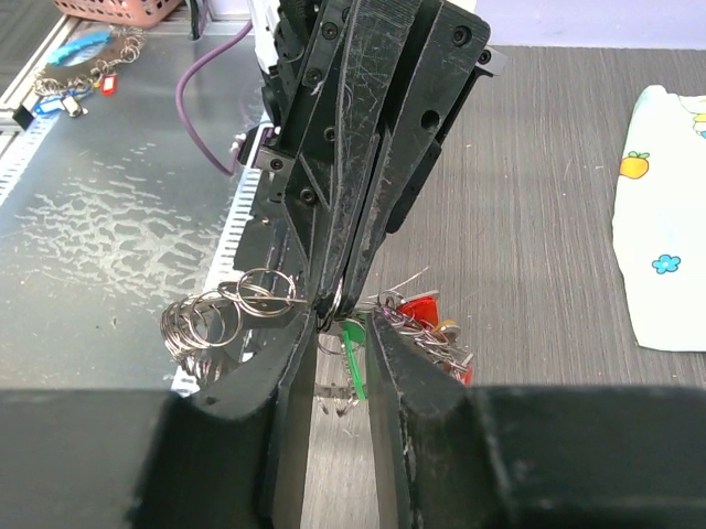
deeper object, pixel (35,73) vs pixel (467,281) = pixel (35,73)
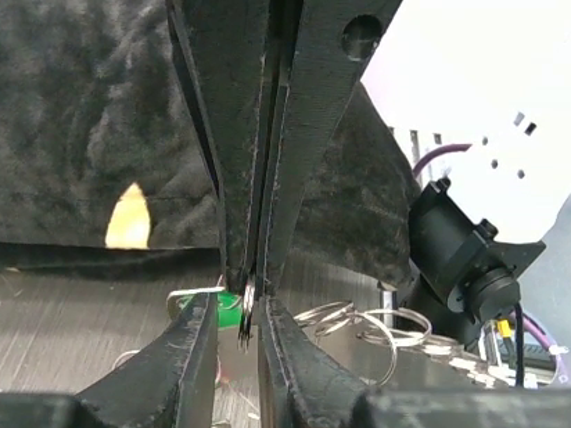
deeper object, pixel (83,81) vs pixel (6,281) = pixel (6,281)
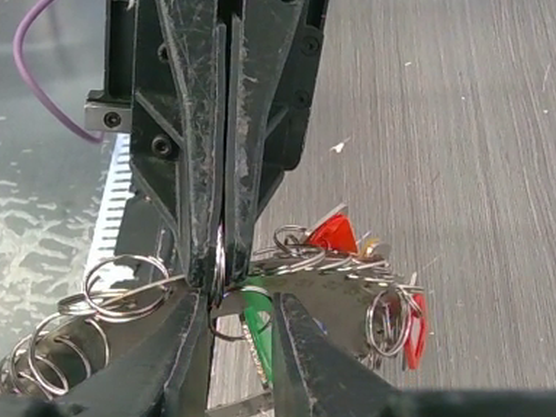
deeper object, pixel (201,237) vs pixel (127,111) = pixel (127,111)
